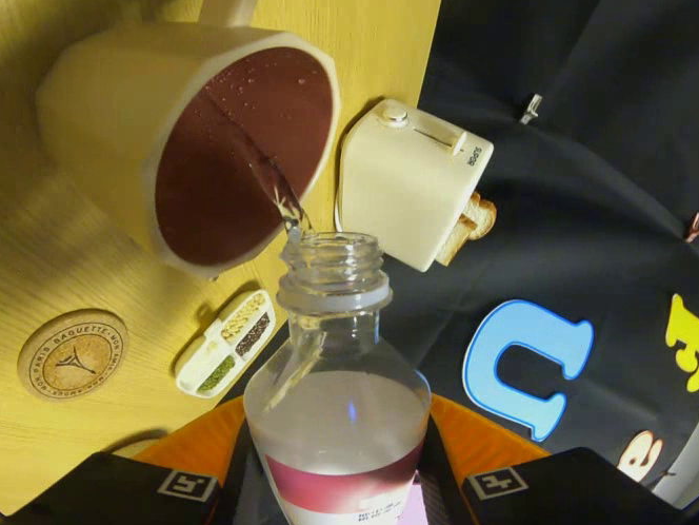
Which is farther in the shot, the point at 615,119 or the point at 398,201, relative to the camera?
the point at 615,119

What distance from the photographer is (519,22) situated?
0.644 meters

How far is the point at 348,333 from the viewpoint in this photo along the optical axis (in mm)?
98

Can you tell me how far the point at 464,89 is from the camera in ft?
2.979

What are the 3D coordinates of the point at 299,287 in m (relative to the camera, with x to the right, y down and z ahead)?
(-0.014, 0.008, 0.096)

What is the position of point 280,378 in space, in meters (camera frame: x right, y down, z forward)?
(-0.021, 0.041, 0.098)

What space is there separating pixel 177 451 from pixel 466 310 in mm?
664

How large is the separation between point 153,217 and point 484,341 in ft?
2.265

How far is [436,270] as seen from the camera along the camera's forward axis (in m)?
0.710

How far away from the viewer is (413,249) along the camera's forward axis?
45.0 cm

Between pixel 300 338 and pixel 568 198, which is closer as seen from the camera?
pixel 300 338

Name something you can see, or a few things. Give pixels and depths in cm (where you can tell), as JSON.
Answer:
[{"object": "cream toaster", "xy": [412, 182], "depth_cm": 34.9}, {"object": "round cork coaster", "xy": [72, 353], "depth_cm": 15.7}, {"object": "cream cup", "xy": [187, 140]}]

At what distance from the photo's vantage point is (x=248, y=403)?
10.0 cm

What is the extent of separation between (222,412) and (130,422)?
0.861 ft

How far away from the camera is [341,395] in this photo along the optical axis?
0.091 m

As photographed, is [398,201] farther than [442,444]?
Yes

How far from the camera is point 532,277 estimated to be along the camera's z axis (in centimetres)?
71.3

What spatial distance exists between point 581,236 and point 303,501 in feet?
3.090
